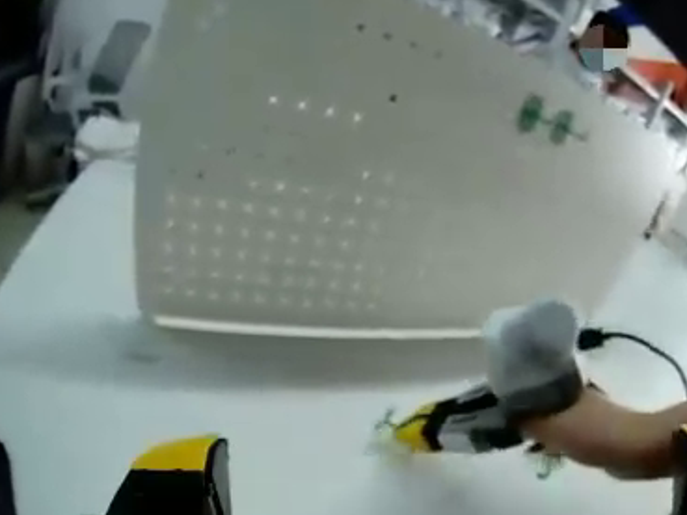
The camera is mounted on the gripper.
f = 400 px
At what distance from the camera does the spot at (324, 352) appear?
1. 974 millimeters
2. 452 millimeters
2
How far is the spot at (378, 8) from me, looking through this camera?
1. 463 millimeters
2. 289 millimeters
3. 742 millimeters
4. 180 millimeters
2
Estimate depth: the spot at (131, 363).
1. 358 millimeters
2. 735 millimeters
1
How far off is the spot at (235, 512) from whoever took this picture?
1. 567 millimeters
2. 261 millimeters
2
What is the distance between the camera and the spot at (248, 132)?
1. 330 millimeters
2. 492 millimeters
1
The spot at (151, 149) is how far from the camera?
1. 316 millimeters
2. 173 millimeters
3. 94 millimeters
1
Guess how far the spot at (209, 184) is from the lens.
1. 231 millimeters
2. 347 millimeters
2
